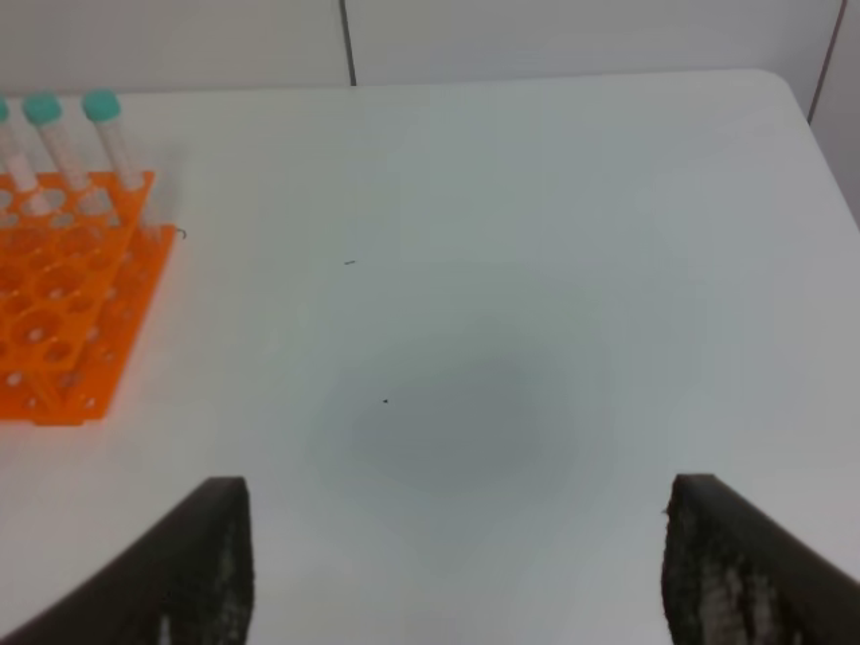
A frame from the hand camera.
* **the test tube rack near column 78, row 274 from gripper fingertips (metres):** 0.382
